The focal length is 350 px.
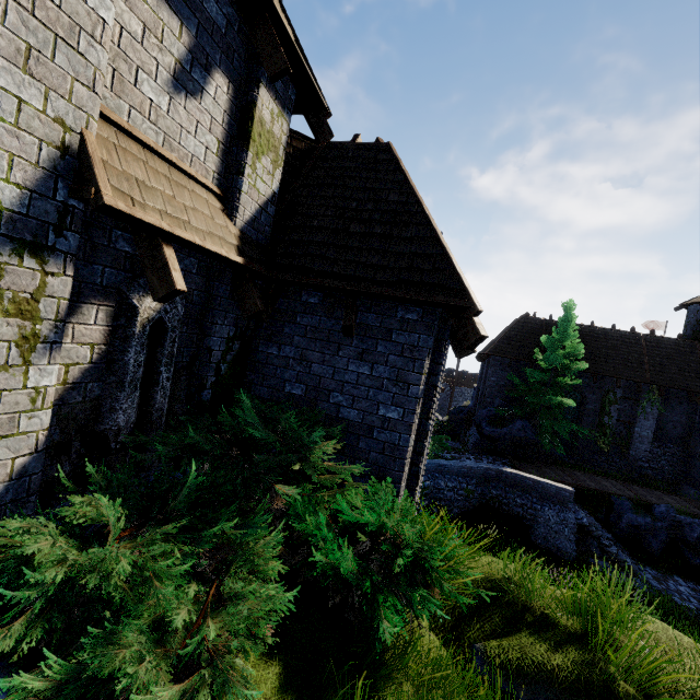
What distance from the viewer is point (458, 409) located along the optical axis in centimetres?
3136

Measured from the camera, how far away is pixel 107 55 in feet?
9.48

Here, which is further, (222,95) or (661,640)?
(661,640)

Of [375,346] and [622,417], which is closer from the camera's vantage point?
[375,346]

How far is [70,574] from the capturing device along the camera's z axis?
6.60ft

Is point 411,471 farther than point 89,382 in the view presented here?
Yes

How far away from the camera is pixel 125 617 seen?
89.5 inches

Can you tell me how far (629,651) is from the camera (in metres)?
3.97

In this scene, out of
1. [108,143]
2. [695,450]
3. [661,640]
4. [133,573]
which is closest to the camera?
[133,573]

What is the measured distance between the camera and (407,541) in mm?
3680

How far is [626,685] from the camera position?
3.93 m

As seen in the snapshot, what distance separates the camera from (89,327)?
3352mm

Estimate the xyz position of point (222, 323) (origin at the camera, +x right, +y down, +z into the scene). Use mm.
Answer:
(-1786, -376, 4906)

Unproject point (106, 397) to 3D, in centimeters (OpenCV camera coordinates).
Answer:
(-252, 49, 362)

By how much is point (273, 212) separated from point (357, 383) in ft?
9.93

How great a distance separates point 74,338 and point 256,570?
2.65 metres

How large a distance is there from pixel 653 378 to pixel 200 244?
2709cm

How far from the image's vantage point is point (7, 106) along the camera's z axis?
2.34 metres

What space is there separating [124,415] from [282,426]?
1.70 meters

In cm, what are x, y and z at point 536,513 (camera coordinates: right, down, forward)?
(800, 701, 1501)

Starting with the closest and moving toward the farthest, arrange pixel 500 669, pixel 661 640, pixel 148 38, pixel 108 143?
pixel 108 143
pixel 148 38
pixel 500 669
pixel 661 640

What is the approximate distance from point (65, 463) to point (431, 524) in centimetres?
389

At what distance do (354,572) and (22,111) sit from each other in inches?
173
